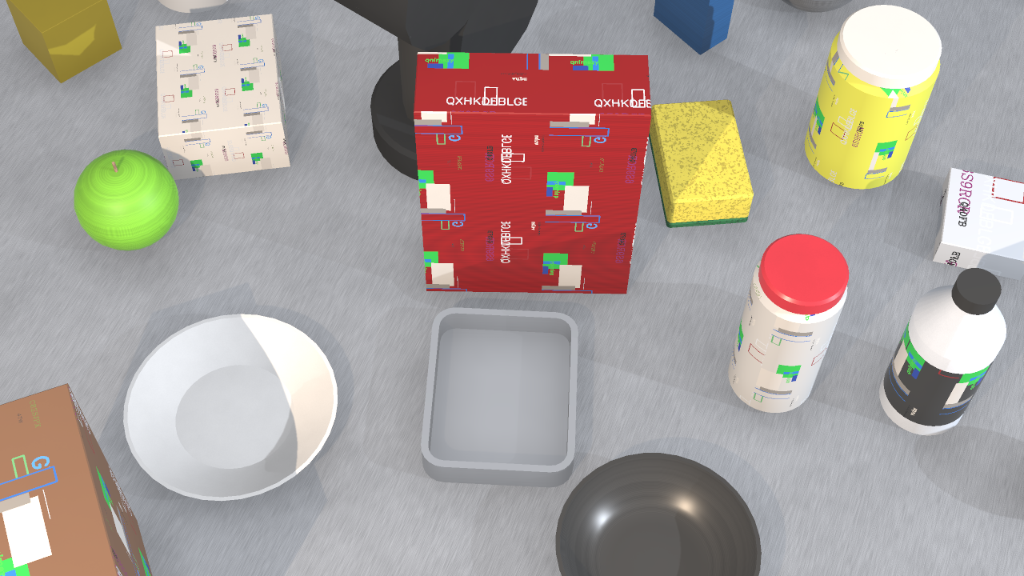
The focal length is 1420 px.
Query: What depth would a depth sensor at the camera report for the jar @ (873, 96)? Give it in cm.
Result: 109.9 centimetres.
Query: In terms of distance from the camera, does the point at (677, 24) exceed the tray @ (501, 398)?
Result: Yep.
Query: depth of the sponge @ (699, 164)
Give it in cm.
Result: 116.5 centimetres.
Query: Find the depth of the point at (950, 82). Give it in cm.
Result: 126.8 centimetres.
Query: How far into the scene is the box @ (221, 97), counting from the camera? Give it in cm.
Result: 117.2 centimetres.
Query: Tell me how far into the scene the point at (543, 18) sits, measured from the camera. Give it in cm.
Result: 130.6 centimetres.
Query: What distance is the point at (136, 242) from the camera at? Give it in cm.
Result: 112.0 centimetres.
